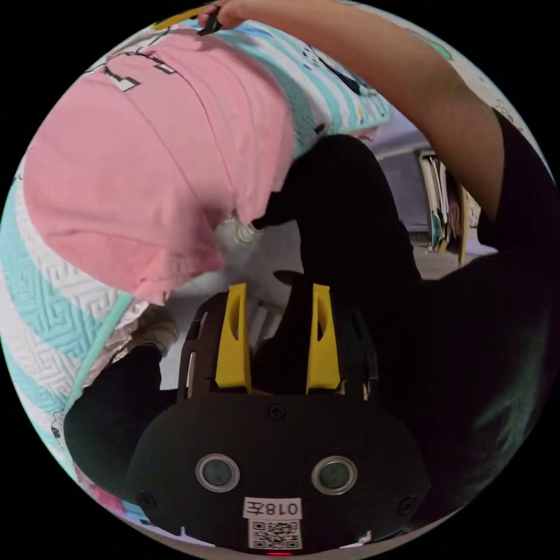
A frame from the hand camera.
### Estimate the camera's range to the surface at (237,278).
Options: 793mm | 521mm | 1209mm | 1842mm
793mm

